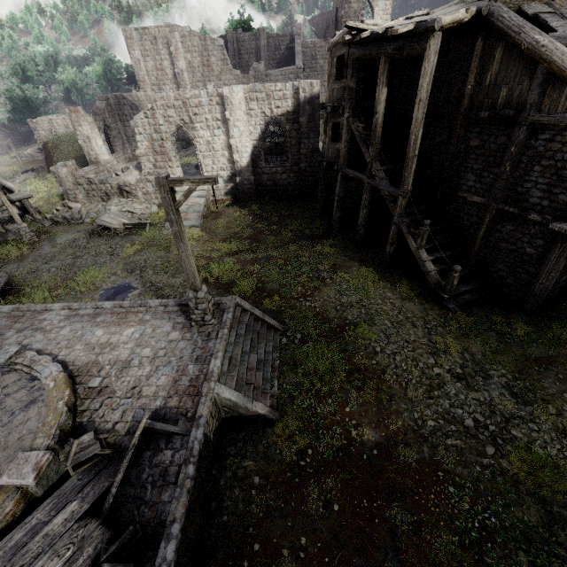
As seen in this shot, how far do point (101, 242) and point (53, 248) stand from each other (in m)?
3.01

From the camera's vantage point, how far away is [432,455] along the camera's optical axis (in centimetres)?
732

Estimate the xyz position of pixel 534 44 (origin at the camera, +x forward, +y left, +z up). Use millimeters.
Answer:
(8617, -7634, 7257)

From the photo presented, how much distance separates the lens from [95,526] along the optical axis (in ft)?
16.6

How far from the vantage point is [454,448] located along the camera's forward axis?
292 inches

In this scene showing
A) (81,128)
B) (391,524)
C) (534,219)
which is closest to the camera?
(391,524)

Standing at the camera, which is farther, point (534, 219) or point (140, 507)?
point (534, 219)

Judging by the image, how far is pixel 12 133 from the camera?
60.0 meters

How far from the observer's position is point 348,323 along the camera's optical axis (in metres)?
11.3

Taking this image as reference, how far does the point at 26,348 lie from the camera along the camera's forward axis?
923 centimetres

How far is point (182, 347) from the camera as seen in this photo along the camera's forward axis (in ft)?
29.0

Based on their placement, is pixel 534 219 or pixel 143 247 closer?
pixel 534 219

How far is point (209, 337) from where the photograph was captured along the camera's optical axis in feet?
29.8

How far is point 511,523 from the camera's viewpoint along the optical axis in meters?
6.18

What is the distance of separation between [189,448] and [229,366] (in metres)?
2.58

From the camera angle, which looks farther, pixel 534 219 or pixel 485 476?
pixel 534 219

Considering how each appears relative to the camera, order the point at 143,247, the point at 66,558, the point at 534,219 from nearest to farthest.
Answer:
the point at 66,558 → the point at 534,219 → the point at 143,247

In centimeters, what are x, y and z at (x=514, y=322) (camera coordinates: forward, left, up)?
(1041, -847, -145)

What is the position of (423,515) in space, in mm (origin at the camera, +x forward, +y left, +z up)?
(6332, -3117, -5174)

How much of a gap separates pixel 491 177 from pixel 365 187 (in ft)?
16.9

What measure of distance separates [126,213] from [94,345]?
51.7ft

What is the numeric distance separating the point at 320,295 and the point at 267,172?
1305 cm

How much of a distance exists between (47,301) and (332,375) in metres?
13.8
